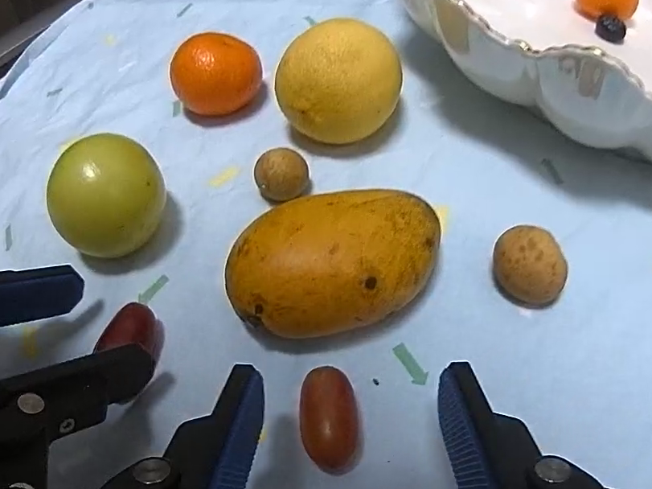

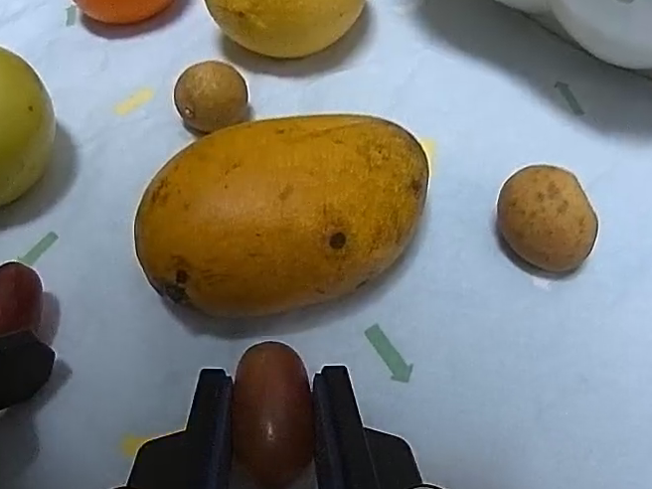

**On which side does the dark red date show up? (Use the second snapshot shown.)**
Left.

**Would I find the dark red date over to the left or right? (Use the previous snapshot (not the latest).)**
Left.

